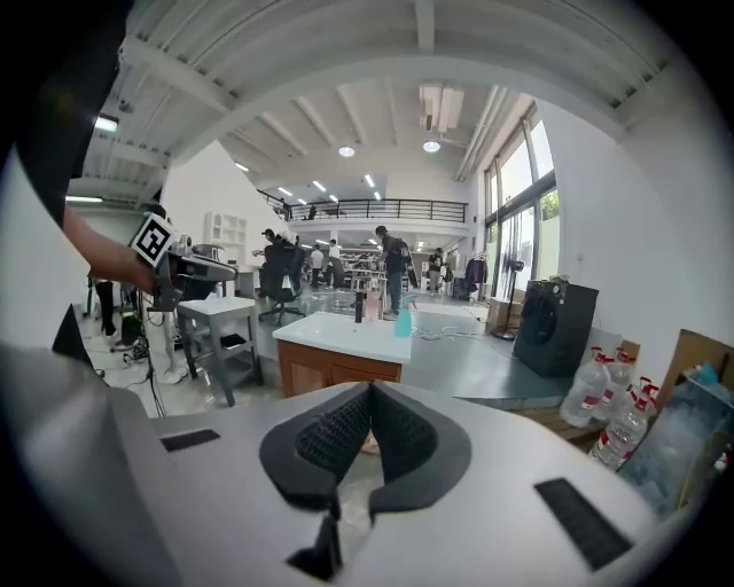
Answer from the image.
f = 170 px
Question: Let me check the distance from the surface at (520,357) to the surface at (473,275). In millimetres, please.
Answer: 4003 mm

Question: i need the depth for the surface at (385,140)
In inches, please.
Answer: 242.1 in

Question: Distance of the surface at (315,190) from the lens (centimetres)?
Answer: 790.9 cm

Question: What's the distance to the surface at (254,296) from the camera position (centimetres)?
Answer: 419.9 cm

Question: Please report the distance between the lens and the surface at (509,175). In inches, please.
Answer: 137.1 in

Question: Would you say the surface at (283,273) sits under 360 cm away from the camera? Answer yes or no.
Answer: yes

